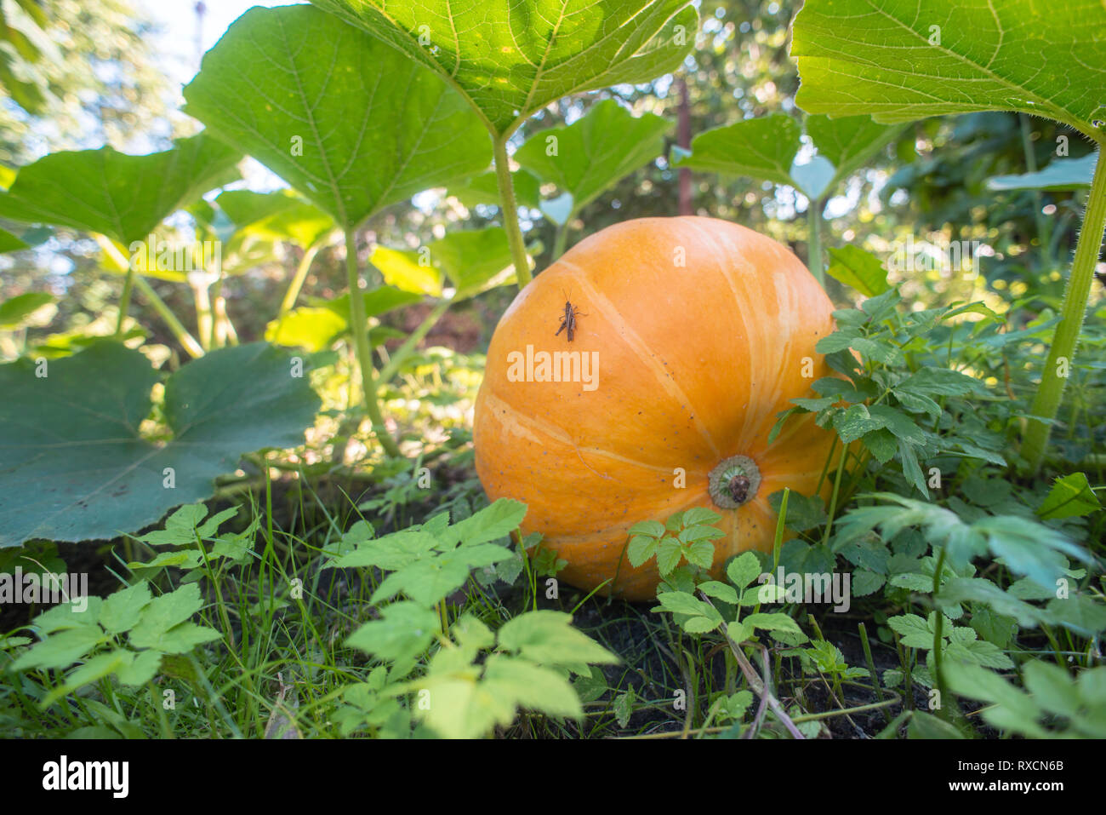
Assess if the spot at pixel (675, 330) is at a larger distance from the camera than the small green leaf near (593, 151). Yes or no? no
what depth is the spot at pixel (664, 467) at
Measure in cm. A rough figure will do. around 49 centimetres
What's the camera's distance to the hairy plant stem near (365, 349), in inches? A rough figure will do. around 28 inches
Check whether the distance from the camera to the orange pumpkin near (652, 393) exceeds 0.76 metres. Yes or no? no
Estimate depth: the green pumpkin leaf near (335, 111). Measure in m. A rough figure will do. around 0.63 metres
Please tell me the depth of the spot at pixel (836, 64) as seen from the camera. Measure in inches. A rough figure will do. around 20 inches
